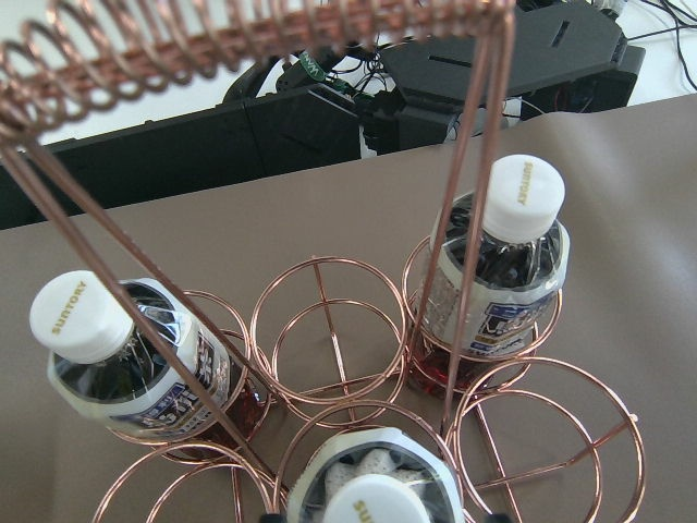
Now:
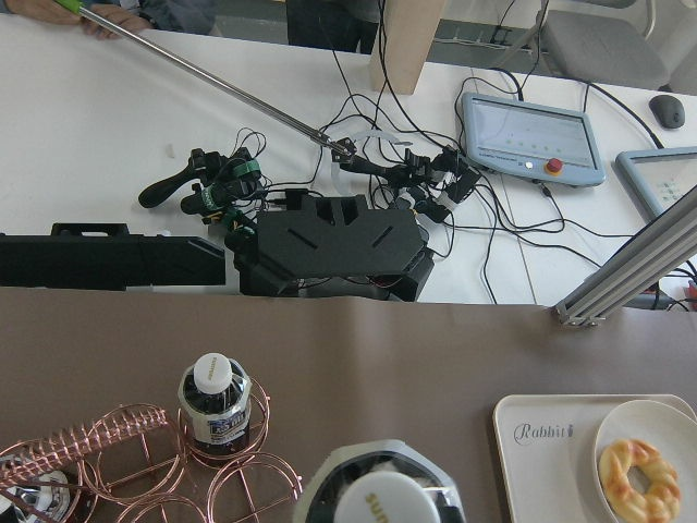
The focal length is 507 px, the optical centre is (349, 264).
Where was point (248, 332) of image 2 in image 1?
[421, 187]
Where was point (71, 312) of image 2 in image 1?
[185, 211]
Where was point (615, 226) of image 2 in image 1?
out of view
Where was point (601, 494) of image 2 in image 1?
out of view
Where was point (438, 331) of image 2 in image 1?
[688, 130]
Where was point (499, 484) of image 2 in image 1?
out of view
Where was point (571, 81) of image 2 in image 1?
out of view
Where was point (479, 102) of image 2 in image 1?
out of view
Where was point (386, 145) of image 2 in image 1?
out of view
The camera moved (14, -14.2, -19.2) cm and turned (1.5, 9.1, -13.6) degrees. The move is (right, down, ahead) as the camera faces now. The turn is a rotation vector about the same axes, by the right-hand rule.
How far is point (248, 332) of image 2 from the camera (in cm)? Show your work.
Match in image 1: (421, 187)
Lens distortion: small
Corrected for the turn = (421, 187) rotated by (-1.5, -9.1, 13.6) degrees = (355, 211)
Shift in y = 211 - 332 = -121 px
Pixels from centre = 211 - 264 = -53 px
Depth = (focal length * move down - pixels from centre * move ahead) / shift = (507 * (-14.2) - (-53) * (-19.2)) / (-121) = (-7199.4 - 1017.6) / (-121) = -8217 / (-121) = 67.9 cm
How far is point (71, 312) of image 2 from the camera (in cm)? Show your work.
Match in image 1: (185, 211)
Lens distortion: small
Corrected for the turn = (185, 211) rotated by (-1.5, -9.1, 13.6) degrees = (109, 172)
Shift in y = 172 - 312 = -140 px
Pixels from centre = 172 - 264 = -92 px
Depth = (focal length * move down - pixels from centre * move ahead) / shift = (507 * (-14.2) - (-92) * (-19.2)) / (-140) = (-7199.4 - 1766.4) / (-140) = -8965.8 / (-140) = 64.0 cm
